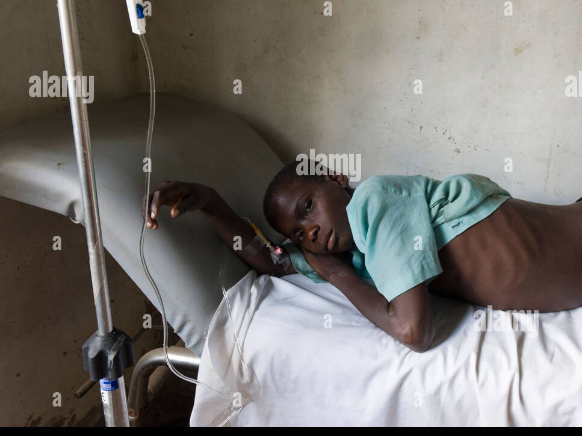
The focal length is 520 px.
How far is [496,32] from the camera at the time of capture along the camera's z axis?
4.67 ft

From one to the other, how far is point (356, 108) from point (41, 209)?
926mm

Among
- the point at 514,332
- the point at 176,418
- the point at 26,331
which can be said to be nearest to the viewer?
the point at 514,332

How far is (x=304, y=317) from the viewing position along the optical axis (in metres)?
1.07

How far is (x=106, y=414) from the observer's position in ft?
2.66

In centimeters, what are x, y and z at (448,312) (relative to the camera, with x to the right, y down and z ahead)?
(34, 20, 111)

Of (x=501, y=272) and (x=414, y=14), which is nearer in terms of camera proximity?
(x=501, y=272)

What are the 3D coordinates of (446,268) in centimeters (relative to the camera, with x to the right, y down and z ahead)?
(33, 11, 109)

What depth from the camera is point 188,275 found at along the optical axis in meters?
1.05

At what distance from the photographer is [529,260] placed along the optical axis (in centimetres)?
107

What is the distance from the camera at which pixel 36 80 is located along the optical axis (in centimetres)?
131

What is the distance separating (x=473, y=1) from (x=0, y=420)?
1.63 meters

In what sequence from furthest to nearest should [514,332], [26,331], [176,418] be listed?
[176,418] → [26,331] → [514,332]

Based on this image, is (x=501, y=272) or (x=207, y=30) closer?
(x=501, y=272)

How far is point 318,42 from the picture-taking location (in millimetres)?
1577

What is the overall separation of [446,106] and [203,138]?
73cm

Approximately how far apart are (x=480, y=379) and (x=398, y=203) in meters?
0.37

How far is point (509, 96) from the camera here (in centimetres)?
147

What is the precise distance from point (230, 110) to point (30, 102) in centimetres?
61

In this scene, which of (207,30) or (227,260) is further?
(207,30)

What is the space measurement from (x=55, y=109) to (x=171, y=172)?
422 mm

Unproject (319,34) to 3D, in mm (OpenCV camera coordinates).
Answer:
(89, -563, 1568)

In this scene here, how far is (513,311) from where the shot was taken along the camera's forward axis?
3.60 ft
